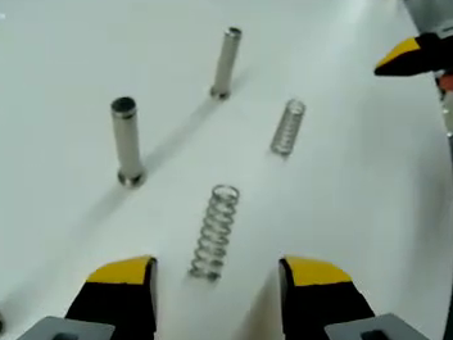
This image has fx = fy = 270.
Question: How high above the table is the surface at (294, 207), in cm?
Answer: 0.0

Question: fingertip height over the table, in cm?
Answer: 1.5

